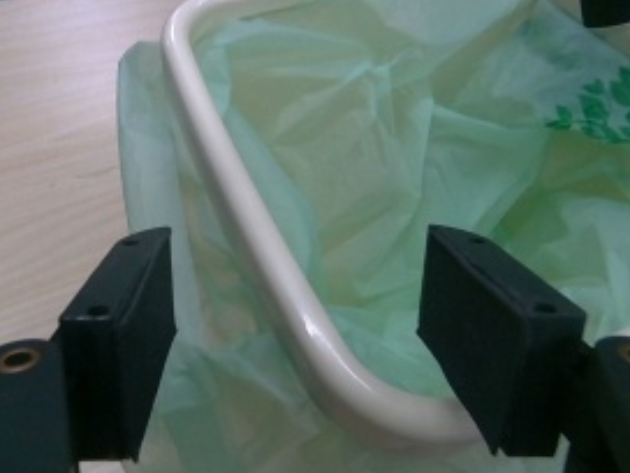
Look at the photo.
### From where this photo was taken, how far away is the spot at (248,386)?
120 millimetres

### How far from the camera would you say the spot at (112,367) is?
68 millimetres

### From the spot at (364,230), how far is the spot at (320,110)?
51 millimetres

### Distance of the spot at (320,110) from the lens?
185 millimetres

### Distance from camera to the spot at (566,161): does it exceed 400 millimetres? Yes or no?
No

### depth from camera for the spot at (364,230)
203 millimetres

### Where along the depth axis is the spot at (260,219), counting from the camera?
122 millimetres

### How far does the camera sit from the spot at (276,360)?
121 millimetres

